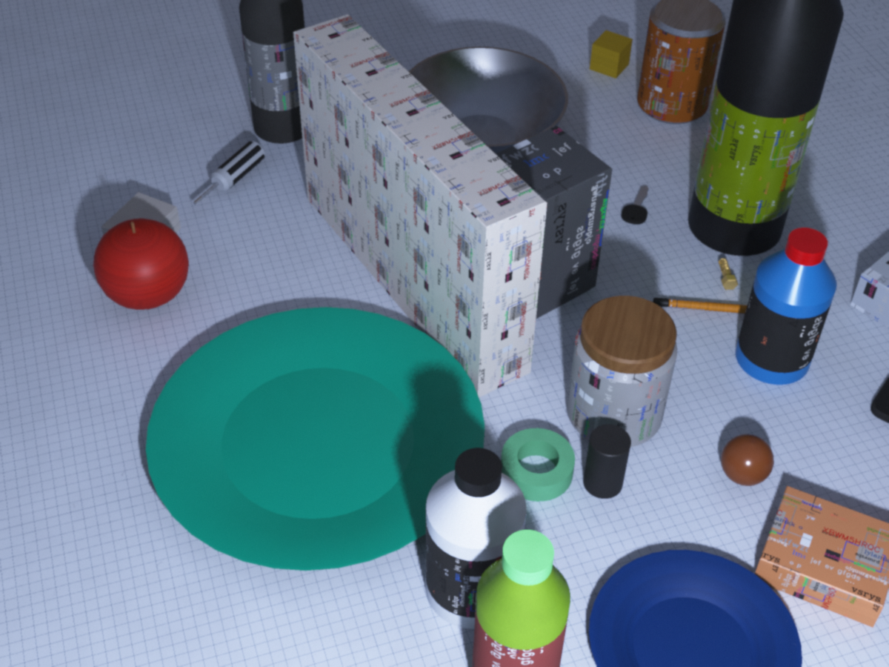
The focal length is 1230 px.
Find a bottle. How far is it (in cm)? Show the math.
Location: (787, 310)
Opposite edges: (750, 293), (826, 318)
Size in pixels = √((826 − 750)² + (318 − 293)²) = 80 px
Actual size ≈ 6.1 cm
Distance = focal length × actual size ÷ size in pixels = 1230 × 6.1 ÷ 80 = 93.8 cm
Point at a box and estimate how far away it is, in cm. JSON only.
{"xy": [421, 201], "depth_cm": 95.2}
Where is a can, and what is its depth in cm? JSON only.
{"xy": [680, 59], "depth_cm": 120.7}
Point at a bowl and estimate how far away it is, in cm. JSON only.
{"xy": [495, 93], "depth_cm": 127.3}
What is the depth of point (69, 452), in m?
0.964
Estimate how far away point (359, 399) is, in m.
1.000
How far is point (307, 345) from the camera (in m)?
1.032
